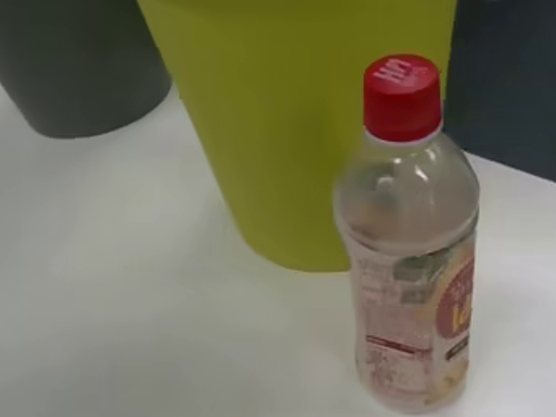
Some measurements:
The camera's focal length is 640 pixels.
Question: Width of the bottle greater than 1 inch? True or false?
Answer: true

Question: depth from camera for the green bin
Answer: 12 inches

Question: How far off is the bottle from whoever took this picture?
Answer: 11 inches

